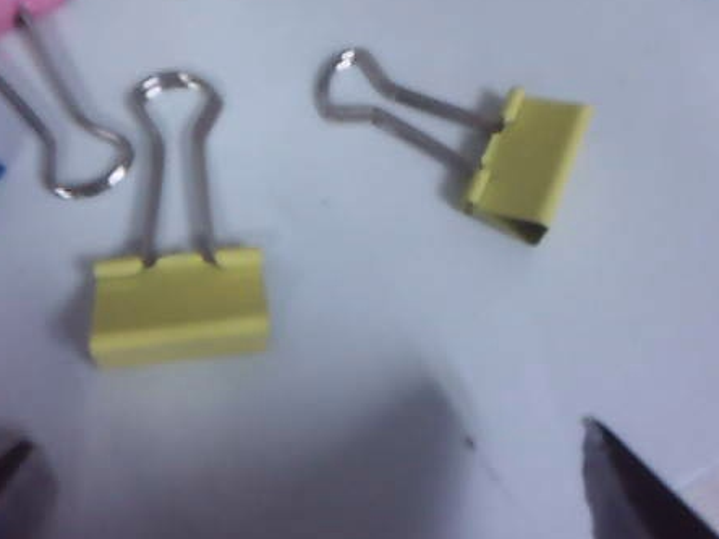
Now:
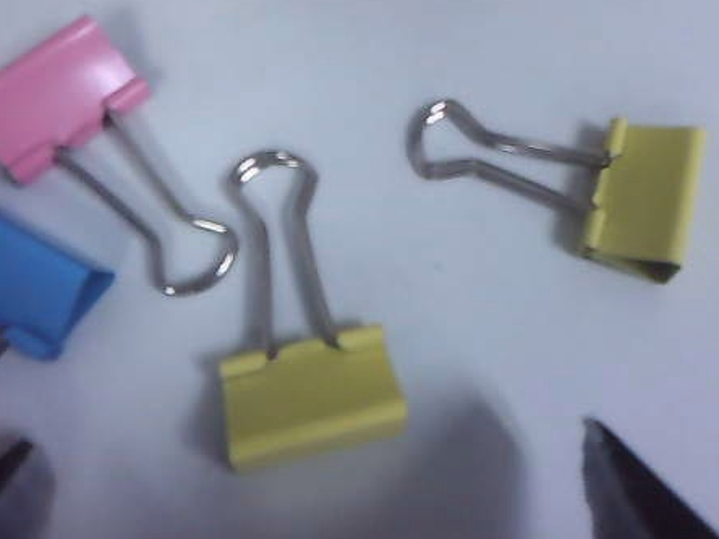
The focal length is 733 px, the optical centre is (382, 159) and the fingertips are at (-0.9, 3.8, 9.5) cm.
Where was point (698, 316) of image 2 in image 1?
[562, 278]
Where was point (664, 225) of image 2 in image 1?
[540, 190]
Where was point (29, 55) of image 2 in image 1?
out of view
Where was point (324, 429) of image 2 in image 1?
[186, 334]
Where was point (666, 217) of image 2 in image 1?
[542, 183]
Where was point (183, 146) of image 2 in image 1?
[92, 56]
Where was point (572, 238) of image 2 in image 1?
[457, 193]
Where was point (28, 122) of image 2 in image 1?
out of view
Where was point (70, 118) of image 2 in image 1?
out of view
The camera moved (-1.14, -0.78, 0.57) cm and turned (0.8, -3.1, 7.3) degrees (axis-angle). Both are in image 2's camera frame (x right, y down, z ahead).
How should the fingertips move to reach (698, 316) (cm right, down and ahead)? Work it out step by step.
Same point in image 1: (562, 278)
Lens distortion: small
Corrected for the turn = (562, 278) rotated by (-0.8, 3.1, -7.3) degrees = (620, 264)
Disparity in x = 620 - 698 = -78 px
Pixels from centre = 620 - 382 = 238 px
Depth = (focal length * move right - pixels from centre * move ahead) / disparity = (733 * (-1.14) - 238 * 0.57) / (-78) = (-835.62 - 135.66) / (-78) = -971.28 / (-78) = 12.5 cm
Right of the camera = (x - centre x) * depth / focal length = (698 - 382) * 12.5 / 733 = 5.4 cm
Down from the camera = (y - centre y) * depth / focal length = (316 - 159) * 12.5 / 733 = 2.7 cm
From the fingertips = (right, down, depth) - fingertips = (5.4, 2.7, 12.5) - (-0.9, 3.8, 9.5) = (6.3, -1.1, 3.0) cm
Is that point where the fingertips would close? no
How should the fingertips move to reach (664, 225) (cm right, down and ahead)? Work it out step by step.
Same point in image 1: (540, 190)
Lens distortion: small
Corrected for the turn = (540, 190) rotated by (-0.8, 3.1, -7.3) degrees = (585, 178)
Disparity in x = 585 - 664 = -79 px
Pixels from centre = 585 - 382 = 203 px
Depth = (focal length * move right - pixels from centre * move ahead) / disparity = (733 * (-1.14) - 203 * 0.57) / (-79) = (-835.62 - 115.71) / (-79) = -951.33 / (-79) = 12.0 cm
Right of the camera = (x - centre x) * depth / focal length = (664 - 382) * 12.0 / 733 = 4.6 cm
Down from the camera = (y - centre y) * depth / focal length = (225 - 159) * 12.0 / 733 = 1.1 cm
From the fingertips = (right, down, depth) - fingertips = (4.6, 1.1, 12.0) - (-0.9, 3.8, 9.5) = (5.5, -2.7, 2.5) cm
Is that point where the fingertips would close? no
